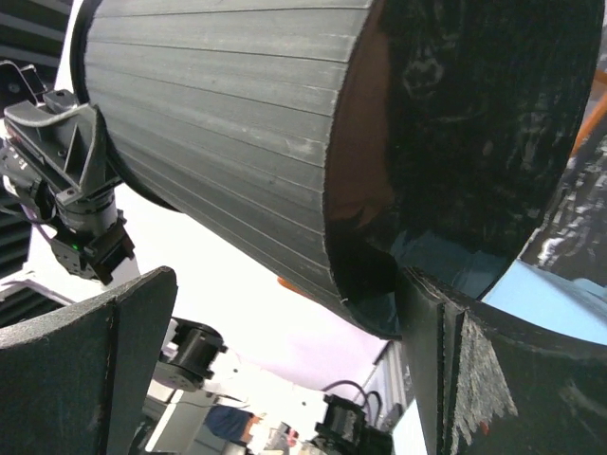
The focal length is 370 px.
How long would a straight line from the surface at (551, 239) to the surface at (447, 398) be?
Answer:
about 0.483 m
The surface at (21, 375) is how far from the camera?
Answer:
about 0.064 m
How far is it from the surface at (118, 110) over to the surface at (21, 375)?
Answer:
about 0.197 m
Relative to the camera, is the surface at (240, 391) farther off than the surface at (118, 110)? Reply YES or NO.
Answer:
YES
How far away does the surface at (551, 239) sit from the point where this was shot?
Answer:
about 0.485 m
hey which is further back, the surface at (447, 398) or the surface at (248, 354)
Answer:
the surface at (248, 354)
